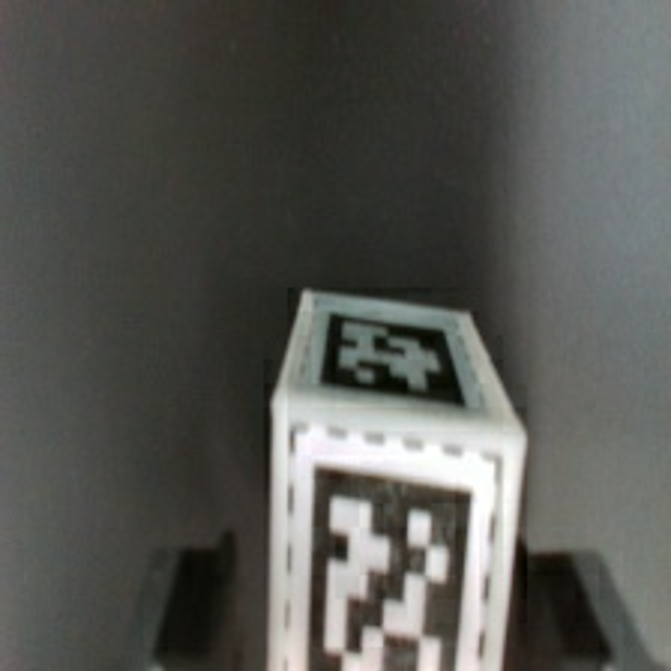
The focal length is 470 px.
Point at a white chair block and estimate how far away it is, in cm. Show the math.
Location: (396, 450)
Edges: (270, 480), (518, 483)
Apparent size = √((518 − 270)² + (483 − 480)²) = 248 px
Actual size ≈ 3.1 cm
Distance from the camera = focal length × actual size ÷ apparent size = 470 × 3.1 ÷ 248 = 5.9 cm
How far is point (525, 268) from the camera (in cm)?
8.5
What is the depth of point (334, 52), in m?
0.081
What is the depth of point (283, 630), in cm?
6.3
